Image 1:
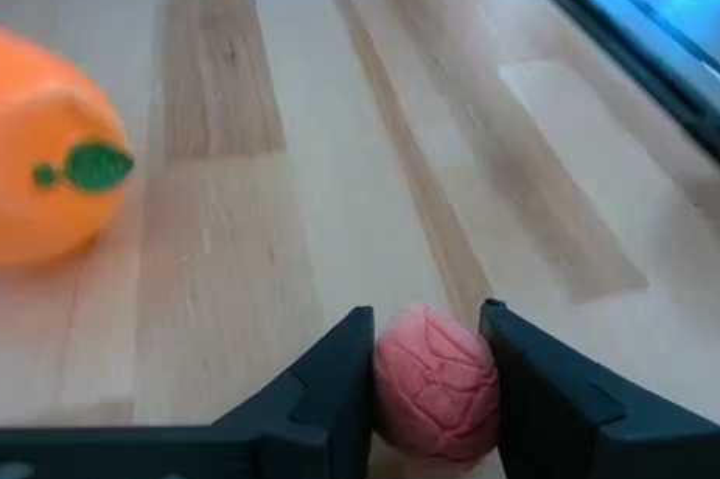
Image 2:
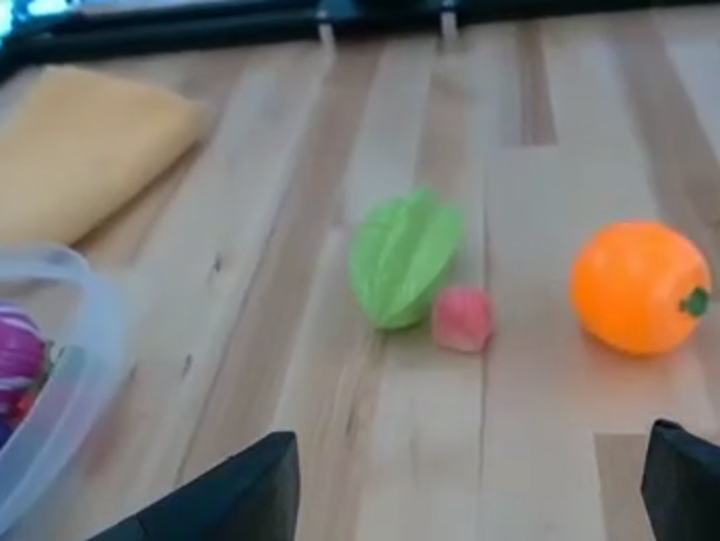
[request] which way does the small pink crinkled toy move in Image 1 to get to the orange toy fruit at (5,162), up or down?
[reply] up
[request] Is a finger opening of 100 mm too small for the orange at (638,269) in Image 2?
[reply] No.
